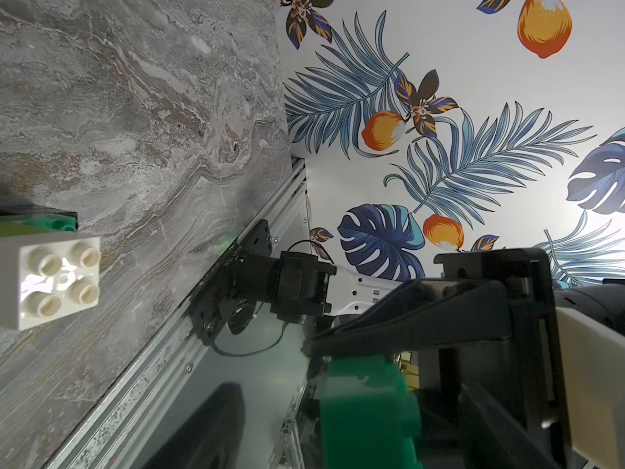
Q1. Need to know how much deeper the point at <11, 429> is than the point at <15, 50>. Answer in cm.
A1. 3.6 centimeters

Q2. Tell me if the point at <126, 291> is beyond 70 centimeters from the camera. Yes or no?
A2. No

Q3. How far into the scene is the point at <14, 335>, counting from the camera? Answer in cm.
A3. 25.1 centimeters

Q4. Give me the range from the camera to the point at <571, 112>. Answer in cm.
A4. 48.7 centimeters

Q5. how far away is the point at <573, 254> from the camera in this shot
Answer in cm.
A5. 60.6 centimeters

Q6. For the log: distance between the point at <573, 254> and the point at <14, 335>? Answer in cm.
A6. 83.0 centimeters

